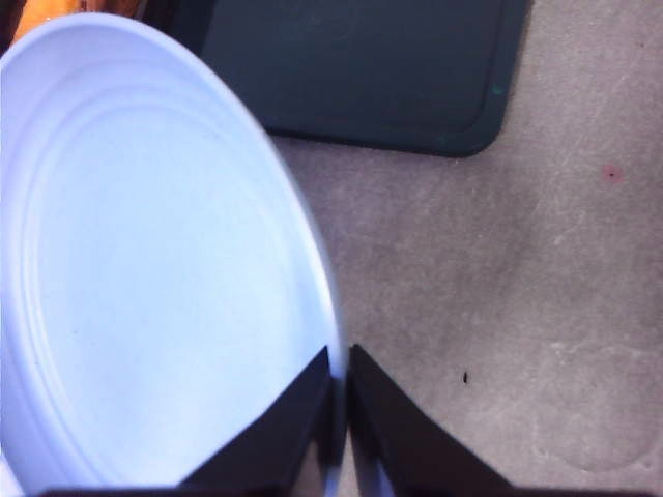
Query: If you measured from the camera, would the point at <156, 384> or the point at <415, 228> be closer?
Result: The point at <156, 384>
Query: Out of the point at <329, 28> and the point at <591, 105>, which one is the farther away?
Result: The point at <329, 28>
Query: How much distance separates the camera from the point at <435, 432>? Roughly is fine. Spell it out.
Result: Three inches
Query: Looking at this photo, is the point at <270, 133> farther from the camera than the point at <498, 274>?
Result: Yes
Query: Quick check: how far is the point at <435, 432> from the point at <498, 274>? Roughly is fine. Spell it out.
Result: Seven inches
Query: Checking: how far is the point at <415, 228> from the point at <270, 133>? Roughly is fine. Spell it out.
Result: Five inches
